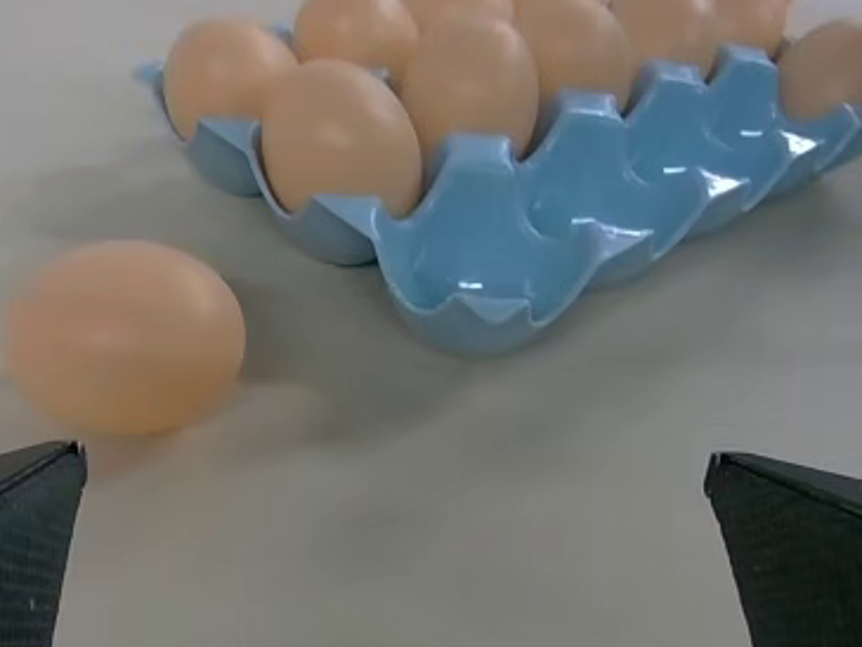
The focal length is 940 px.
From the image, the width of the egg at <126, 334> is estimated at 5 cm.
